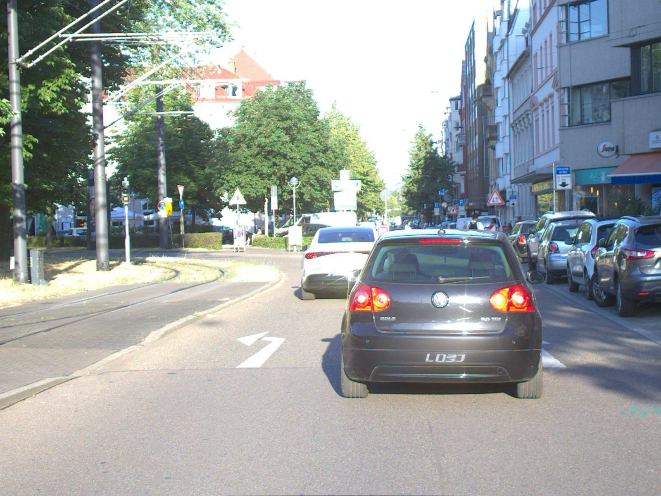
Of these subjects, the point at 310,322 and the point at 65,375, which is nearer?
the point at 65,375

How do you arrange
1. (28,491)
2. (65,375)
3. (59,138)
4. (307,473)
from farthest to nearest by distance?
(59,138)
(65,375)
(307,473)
(28,491)

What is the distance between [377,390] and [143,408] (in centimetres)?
213

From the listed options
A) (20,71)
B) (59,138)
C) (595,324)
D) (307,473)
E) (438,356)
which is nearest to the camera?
(307,473)

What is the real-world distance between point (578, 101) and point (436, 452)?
197ft

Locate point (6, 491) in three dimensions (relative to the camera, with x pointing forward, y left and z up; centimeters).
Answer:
(833, 190, -142)

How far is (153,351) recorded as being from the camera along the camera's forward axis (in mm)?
17600

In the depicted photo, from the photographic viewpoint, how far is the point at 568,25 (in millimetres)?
71967

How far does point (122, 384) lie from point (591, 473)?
6261 millimetres

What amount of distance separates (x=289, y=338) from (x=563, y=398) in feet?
23.4

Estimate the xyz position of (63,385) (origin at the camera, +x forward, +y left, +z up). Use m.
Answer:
(13.53, 2.55, -1.30)

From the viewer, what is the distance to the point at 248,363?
1561cm

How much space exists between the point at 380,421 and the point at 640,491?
3.34 m

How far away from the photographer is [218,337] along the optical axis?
63.9 ft

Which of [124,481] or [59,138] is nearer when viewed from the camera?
[124,481]

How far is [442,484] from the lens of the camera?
846 centimetres

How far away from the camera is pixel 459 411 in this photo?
1181 cm

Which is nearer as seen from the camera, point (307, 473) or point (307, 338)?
point (307, 473)

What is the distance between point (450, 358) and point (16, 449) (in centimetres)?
346

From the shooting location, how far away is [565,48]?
74.9 m

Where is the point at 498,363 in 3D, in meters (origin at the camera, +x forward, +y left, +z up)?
(11.20, -1.33, -0.90)

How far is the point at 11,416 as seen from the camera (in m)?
11.5

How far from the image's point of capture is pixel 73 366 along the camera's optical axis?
1571 cm
